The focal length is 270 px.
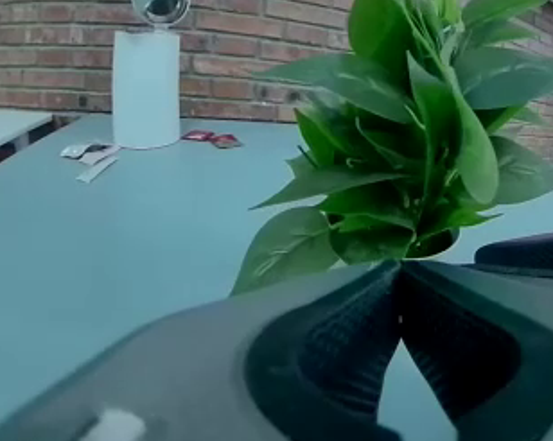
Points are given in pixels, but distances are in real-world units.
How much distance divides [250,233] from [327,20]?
0.620 m

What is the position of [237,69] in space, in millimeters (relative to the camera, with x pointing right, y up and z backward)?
(-125, 382, -672)

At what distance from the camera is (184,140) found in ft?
1.904

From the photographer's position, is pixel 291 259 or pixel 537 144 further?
pixel 537 144

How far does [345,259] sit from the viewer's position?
15.7 cm

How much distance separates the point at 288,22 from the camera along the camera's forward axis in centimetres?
60.6

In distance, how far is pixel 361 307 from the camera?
0.088 m

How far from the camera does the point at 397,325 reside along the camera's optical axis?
0.108 meters

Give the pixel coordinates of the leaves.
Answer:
(401, 126)

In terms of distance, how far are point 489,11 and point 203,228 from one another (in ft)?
1.147

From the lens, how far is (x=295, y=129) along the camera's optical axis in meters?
0.697

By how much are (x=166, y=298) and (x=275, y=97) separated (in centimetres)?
61.2

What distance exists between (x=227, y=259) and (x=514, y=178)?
266mm

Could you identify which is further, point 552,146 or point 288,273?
point 552,146

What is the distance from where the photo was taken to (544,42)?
0.582 m

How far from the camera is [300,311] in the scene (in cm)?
8.2

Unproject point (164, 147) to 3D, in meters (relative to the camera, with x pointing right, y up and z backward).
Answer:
(-0.223, 0.128, -0.545)

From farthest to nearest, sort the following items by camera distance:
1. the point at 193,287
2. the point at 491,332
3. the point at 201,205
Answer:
1. the point at 201,205
2. the point at 193,287
3. the point at 491,332
